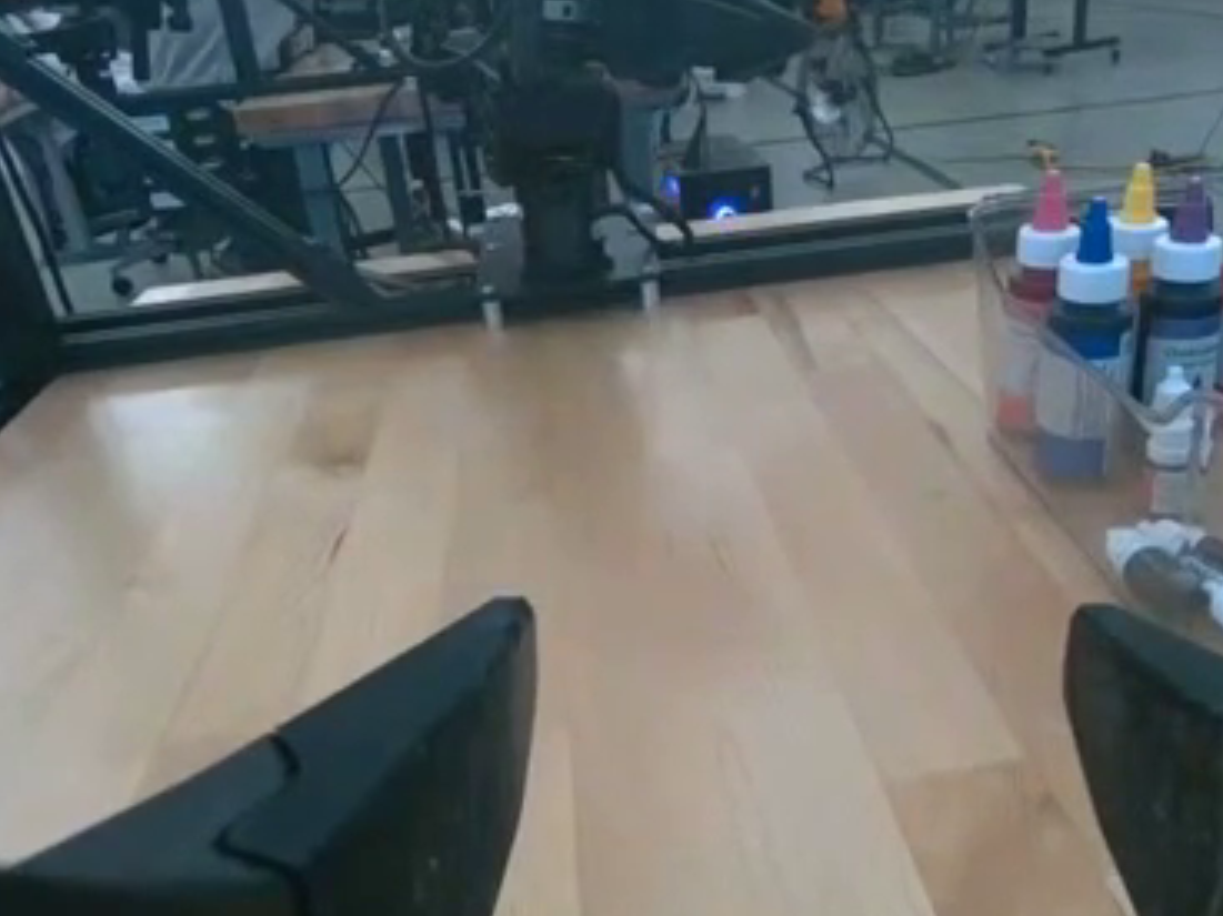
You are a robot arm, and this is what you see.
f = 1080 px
**Question:** To be centred horizontally in the shot, must the bottle at (1088, 321) move to the right or to the left?
**Answer:** left

**Question:** Is the bottle at (1088, 321) under 0.08 m across?
**Answer:** yes

